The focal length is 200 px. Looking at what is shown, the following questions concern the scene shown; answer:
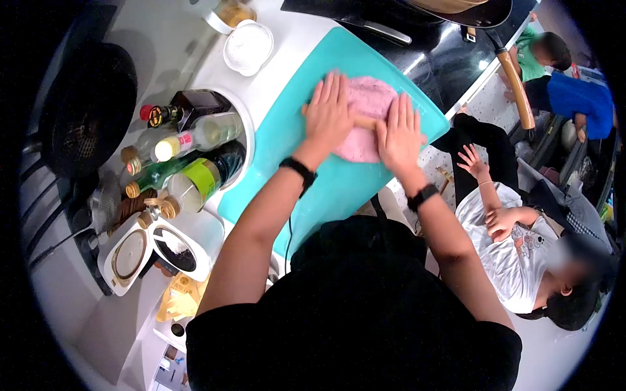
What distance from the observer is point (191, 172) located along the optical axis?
276 mm

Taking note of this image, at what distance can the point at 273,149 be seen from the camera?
45.7cm

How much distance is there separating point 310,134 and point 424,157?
3.739 ft

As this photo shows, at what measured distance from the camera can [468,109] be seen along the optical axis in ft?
3.43

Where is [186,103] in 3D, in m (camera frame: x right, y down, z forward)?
(-0.243, -0.161, 0.262)

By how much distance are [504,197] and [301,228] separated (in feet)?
2.77

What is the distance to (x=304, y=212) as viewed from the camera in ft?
1.80

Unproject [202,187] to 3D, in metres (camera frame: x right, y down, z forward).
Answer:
(-0.200, -0.012, 0.286)

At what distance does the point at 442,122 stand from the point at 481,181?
41.3 cm

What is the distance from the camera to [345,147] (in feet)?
1.41

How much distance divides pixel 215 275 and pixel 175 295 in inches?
17.88

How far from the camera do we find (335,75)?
1.158ft

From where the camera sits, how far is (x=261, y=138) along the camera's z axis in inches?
17.67

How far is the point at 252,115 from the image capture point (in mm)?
428

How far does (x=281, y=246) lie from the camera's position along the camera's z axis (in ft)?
1.96

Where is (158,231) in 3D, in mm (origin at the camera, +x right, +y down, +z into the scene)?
(-519, 114, 460)

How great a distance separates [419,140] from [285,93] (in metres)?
0.31

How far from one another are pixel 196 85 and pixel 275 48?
24.9cm
